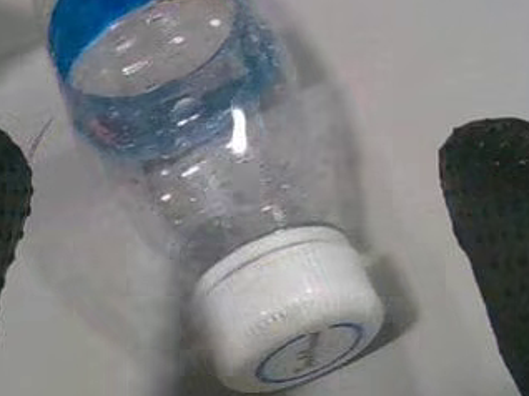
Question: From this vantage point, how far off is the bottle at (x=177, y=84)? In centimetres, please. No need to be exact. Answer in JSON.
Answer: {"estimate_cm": 14}

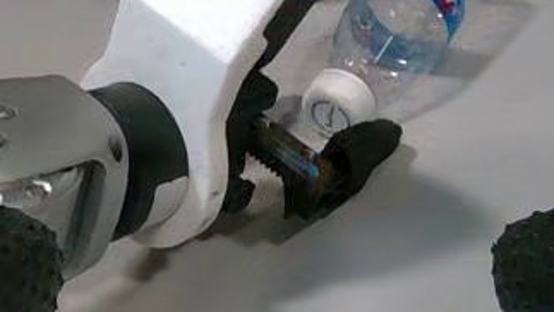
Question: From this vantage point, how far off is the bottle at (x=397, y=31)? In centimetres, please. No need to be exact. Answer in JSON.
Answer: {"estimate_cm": 33}

